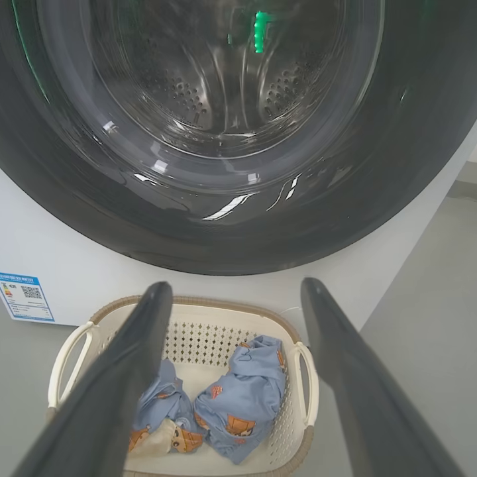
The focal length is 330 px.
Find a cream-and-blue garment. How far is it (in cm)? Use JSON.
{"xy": [238, 405], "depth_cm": 40.4}
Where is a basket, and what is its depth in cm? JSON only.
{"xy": [211, 323], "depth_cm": 48.8}
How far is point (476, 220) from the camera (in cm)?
105.8
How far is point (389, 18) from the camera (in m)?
0.256
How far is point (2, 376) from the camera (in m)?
0.466
